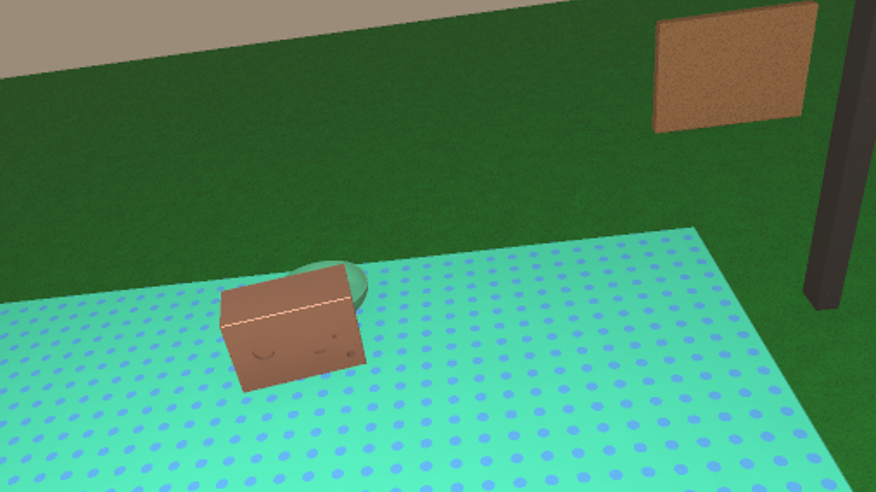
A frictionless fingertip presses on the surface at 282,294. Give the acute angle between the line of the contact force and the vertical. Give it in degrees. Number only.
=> 0
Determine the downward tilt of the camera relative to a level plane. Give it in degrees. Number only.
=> 32
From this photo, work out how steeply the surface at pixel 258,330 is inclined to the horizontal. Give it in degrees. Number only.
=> 90
